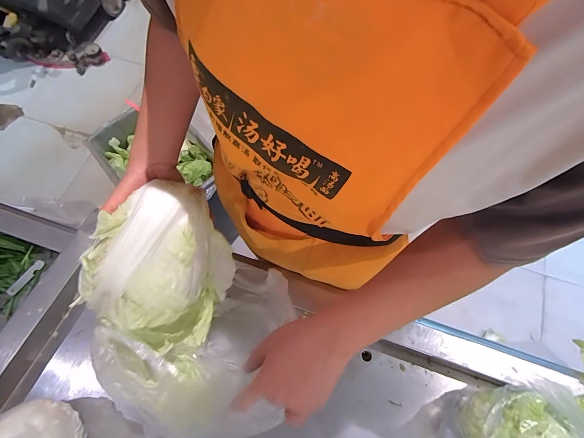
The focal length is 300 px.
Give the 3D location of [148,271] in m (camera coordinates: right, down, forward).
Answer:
(-0.172, 0.063, 0.356)

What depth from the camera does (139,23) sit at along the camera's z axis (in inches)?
76.19

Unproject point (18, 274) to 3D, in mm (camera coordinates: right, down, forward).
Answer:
(-596, 122, 646)

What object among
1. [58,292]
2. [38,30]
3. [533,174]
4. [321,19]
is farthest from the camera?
[38,30]

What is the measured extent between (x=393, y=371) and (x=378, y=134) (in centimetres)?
47.6

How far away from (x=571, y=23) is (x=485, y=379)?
0.575 meters

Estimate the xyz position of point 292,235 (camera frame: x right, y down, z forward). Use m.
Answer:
(0.001, 0.023, 0.416)

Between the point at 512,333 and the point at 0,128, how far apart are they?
9.314ft

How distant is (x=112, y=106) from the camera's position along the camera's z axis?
1747 millimetres

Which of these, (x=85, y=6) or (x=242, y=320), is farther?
(x=85, y=6)

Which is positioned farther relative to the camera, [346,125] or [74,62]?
[74,62]

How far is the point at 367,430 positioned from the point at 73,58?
2.308 metres

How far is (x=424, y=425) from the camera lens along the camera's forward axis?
509 millimetres

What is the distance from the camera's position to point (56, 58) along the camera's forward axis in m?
1.734

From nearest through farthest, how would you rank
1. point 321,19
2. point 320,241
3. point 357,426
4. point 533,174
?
point 321,19 < point 533,174 < point 320,241 < point 357,426

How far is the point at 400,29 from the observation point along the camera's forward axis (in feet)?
0.512

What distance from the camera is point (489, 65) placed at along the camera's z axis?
0.143m

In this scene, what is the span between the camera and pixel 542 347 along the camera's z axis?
4.564ft

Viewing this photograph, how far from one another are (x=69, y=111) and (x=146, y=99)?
1.692 m

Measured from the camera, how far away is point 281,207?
35.8 cm

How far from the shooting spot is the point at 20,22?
5.415 feet

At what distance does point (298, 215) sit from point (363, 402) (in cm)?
36.3

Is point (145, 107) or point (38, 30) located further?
point (38, 30)
